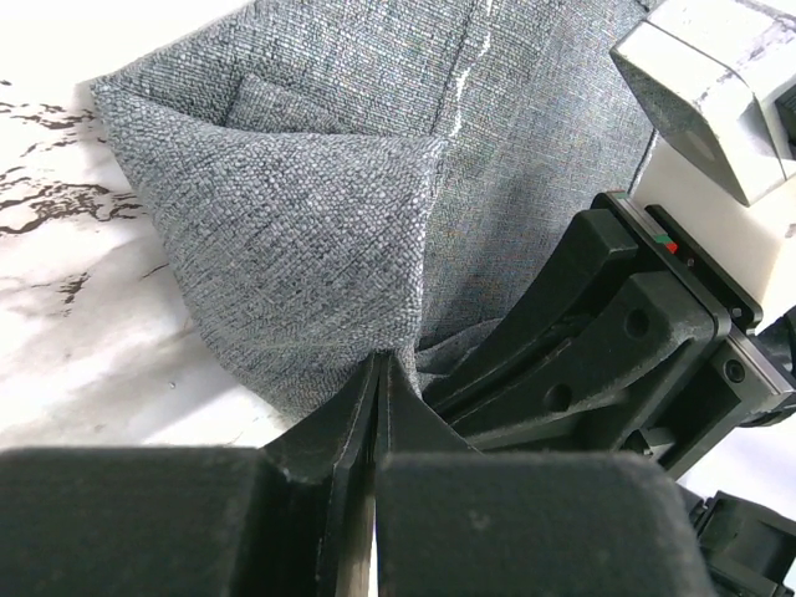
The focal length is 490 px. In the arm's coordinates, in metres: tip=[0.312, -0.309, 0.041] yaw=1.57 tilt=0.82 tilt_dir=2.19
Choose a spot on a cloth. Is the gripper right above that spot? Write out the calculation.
Cloth: pixel (361, 173)
Spot straight below the gripper: (336, 337)
Gap right in the picture: about -0.014 m (as if seen from straight overhead; perspective puts the point's pixel right of the landing spot)
Gap up in the picture: about 0.061 m
Picture right, in the arm's axes = (cos(yaw), sin(yaw)) = (cos(1.57), sin(1.57)) = (0.001, 1.000)
Picture up, in the arm's axes = (-sin(yaw), cos(yaw)) = (-1.000, 0.001)
Move = gap right * picture right + gap up * picture up = -0.014 * (0.001, 1.000) + 0.061 * (-1.000, 0.001) = (-0.061, -0.014) m
Target = tip + move = (0.312, -0.309) + (-0.061, -0.014) = (0.251, -0.323) m
Distance to move = sqrt((-0.061)^2 + (-0.014)^2) = 0.063 m
Lined up (within 0.02 m)? 0.063 >= 0.02, so no
